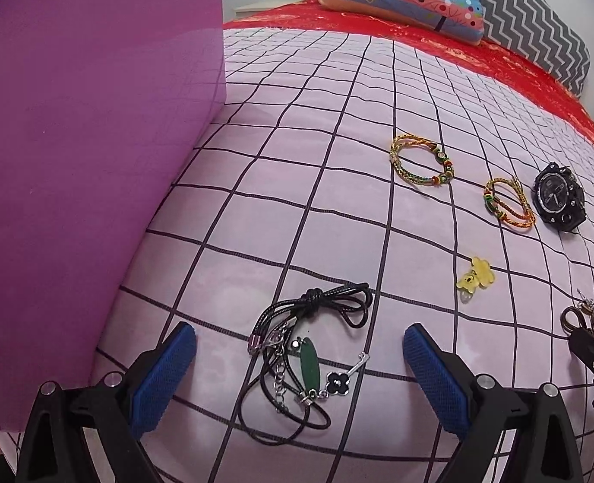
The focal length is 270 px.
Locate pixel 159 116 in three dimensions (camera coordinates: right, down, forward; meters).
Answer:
(-0.080, -0.073, 0.126)

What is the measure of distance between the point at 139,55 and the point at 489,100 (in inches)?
17.99

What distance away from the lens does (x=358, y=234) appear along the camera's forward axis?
0.472 feet

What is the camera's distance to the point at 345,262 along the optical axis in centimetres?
13.4

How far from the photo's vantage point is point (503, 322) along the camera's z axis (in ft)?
0.382

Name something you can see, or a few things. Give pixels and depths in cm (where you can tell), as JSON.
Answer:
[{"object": "green pendant", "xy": [310, 367], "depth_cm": 10.4}, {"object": "purple bin", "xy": [75, 169]}]

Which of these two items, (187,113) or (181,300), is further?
(187,113)

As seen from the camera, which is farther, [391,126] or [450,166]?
[391,126]

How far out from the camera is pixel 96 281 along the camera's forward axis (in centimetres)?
10.2

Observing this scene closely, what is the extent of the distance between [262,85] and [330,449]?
30.4 cm

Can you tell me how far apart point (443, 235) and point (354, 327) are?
3.34 inches

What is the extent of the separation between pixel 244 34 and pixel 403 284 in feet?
1.877

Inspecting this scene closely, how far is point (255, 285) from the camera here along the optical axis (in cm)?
12.6

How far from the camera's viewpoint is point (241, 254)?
0.135 meters

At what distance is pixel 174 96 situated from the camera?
0.443ft

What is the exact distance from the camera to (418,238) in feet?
0.474

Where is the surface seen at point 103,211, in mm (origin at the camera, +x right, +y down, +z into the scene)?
(-92, -15, 101)

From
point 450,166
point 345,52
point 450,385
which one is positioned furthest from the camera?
point 345,52
